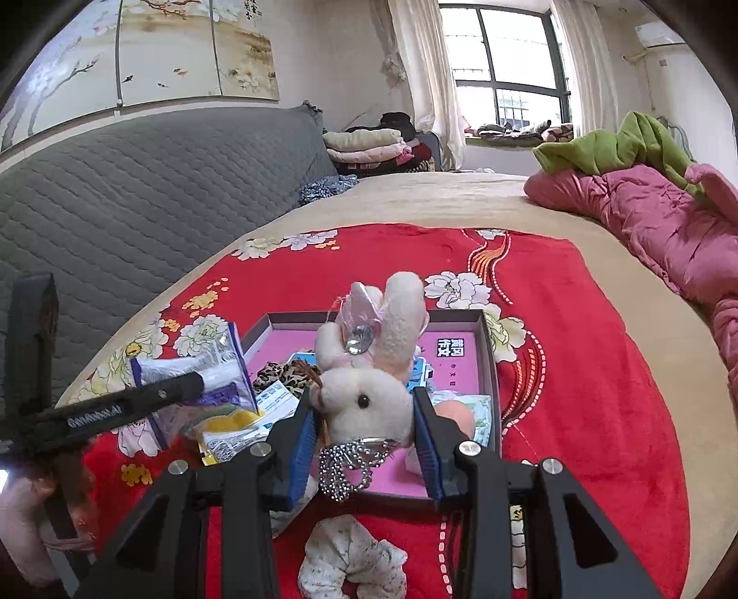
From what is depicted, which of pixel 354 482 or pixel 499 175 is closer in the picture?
pixel 354 482

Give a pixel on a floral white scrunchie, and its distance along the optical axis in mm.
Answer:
(351, 562), 131 mm

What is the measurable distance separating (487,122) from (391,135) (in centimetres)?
188.1

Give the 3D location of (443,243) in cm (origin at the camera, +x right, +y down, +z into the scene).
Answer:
(15.3, -15.5, 53.1)

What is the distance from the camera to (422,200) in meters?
0.931

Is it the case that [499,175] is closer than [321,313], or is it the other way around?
[321,313]

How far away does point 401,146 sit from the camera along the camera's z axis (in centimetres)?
157.0

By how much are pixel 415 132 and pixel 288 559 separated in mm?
2693

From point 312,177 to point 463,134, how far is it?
157.0 centimetres

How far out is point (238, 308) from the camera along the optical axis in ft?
1.534

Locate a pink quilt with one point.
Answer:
[669, 231]

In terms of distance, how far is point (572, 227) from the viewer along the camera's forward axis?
60.0 centimetres

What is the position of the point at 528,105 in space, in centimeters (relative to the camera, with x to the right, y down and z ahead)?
(193.4, -259.3, 219.5)

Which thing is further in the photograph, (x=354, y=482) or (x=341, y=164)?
(x=341, y=164)

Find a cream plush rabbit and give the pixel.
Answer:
(369,369)

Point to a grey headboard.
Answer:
(139,184)

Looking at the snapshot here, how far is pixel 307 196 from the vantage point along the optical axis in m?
1.286

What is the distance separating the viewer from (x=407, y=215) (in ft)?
2.563

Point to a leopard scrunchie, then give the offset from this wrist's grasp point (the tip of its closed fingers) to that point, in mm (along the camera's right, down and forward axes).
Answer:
[282, 373], offset (-93, 19, 165)

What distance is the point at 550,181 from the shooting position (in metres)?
0.715

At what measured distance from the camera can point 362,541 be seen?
0.143 metres

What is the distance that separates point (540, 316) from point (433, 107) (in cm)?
248.8
